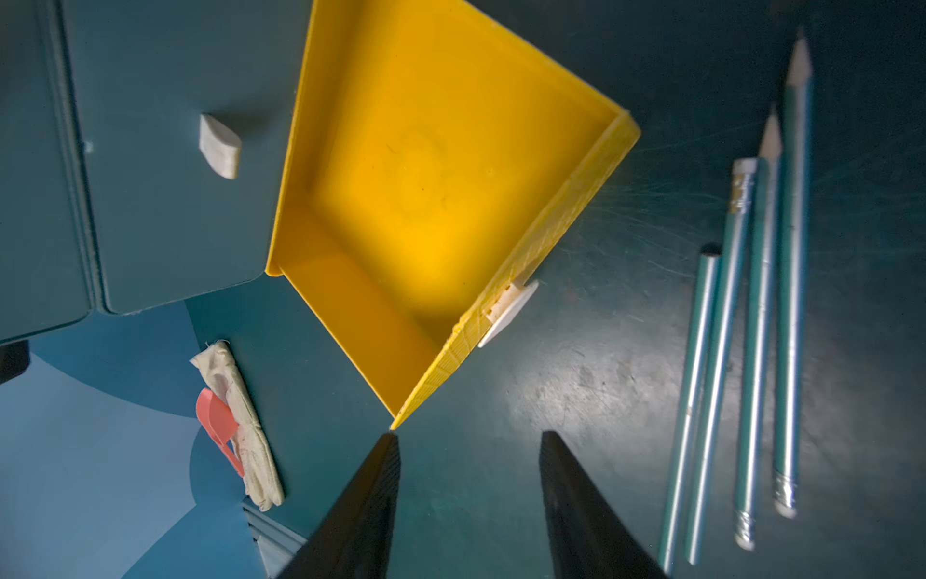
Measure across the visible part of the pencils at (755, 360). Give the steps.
Actual size ≈ 18.5 cm
Endpoints: (743, 548), (773, 107)
Size in the image = √((773 - 743)² + (548 - 107)²) = 442 px
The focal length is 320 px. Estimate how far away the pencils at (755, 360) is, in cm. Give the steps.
Distance = focal length × actual size / size in the image = 320 × 18.5 / 442 = 13.4 cm
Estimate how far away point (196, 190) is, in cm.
14.8
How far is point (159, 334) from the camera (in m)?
0.537
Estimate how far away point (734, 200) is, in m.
0.133
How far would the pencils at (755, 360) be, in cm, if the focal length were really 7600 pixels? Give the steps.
Distance = focal length × actual size / size in the image = 7600 × 18.5 / 442 = 318.1 cm
